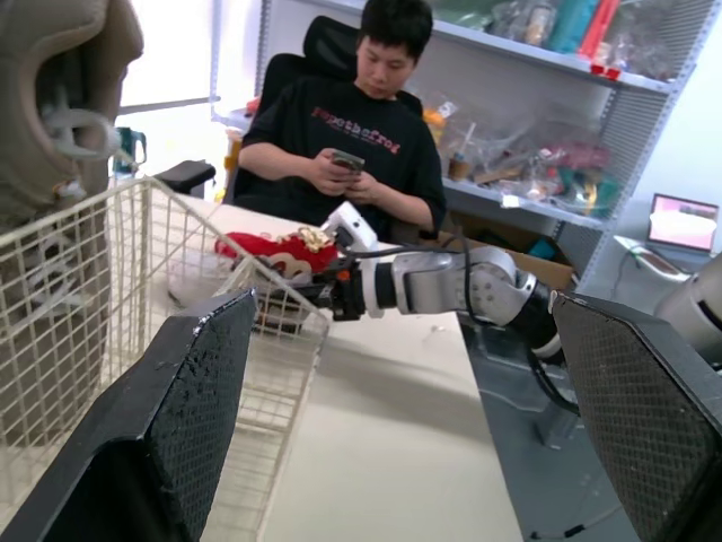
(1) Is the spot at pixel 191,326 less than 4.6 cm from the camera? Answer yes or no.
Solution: no
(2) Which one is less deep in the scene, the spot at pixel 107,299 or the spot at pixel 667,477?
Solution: Should be the spot at pixel 667,477.
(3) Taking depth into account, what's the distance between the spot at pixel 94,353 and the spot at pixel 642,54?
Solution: The distance is about 177.8 cm.
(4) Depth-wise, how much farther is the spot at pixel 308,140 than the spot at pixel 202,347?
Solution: I'd say 114.3 cm.
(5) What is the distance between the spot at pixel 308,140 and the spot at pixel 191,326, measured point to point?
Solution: Roughly 120.8 cm in a straight line.
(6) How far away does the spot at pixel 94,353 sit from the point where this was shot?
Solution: The spot at pixel 94,353 sits about 28.6 cm away.
